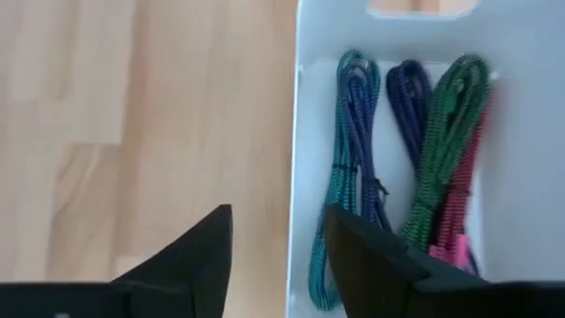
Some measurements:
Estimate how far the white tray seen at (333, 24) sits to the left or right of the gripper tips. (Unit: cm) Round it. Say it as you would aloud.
Right four centimetres.

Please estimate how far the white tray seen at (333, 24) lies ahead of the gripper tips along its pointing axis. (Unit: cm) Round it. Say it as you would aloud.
Eleven centimetres.

